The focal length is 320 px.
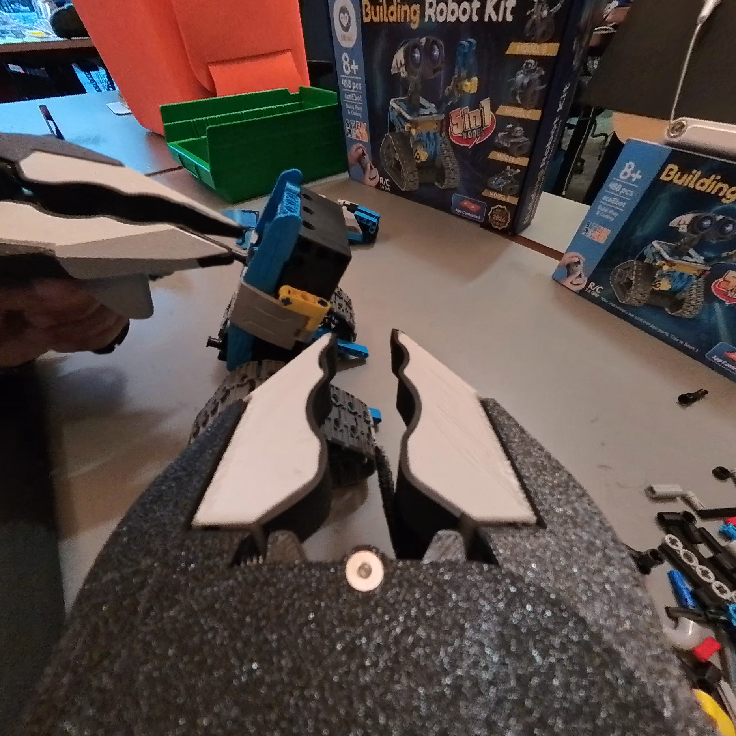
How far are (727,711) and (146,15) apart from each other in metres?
0.93

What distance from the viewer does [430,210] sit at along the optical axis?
476 millimetres

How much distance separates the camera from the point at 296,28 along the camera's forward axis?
62.0 cm

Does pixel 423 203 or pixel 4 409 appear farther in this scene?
pixel 423 203

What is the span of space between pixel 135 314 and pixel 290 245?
10.4 cm

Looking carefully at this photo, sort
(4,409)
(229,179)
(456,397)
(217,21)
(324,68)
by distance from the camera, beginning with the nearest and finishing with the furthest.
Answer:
(456,397), (4,409), (229,179), (217,21), (324,68)

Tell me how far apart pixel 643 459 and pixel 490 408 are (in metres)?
0.19

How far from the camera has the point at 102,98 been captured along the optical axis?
1184 millimetres

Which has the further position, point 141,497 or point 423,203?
point 423,203

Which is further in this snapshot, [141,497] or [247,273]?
[247,273]

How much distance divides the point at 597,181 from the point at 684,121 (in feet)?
5.57

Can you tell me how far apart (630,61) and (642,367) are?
262 mm

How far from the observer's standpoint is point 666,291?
269mm

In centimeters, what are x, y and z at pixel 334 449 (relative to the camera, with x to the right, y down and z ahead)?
(-1.7, 4.3, 16.6)

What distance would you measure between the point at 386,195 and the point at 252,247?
42.7 centimetres

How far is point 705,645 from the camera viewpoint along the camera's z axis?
0.14 m

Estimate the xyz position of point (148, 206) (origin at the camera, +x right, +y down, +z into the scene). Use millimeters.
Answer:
(-107, -79, 155)

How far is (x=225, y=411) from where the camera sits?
0.296 feet

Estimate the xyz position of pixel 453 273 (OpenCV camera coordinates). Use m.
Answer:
(0.098, -0.108, 0.361)

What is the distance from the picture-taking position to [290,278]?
14.7 cm

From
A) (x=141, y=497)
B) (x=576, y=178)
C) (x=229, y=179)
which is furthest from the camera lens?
(x=576, y=178)

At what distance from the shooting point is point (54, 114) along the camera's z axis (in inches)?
40.18

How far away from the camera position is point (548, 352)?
0.28 metres
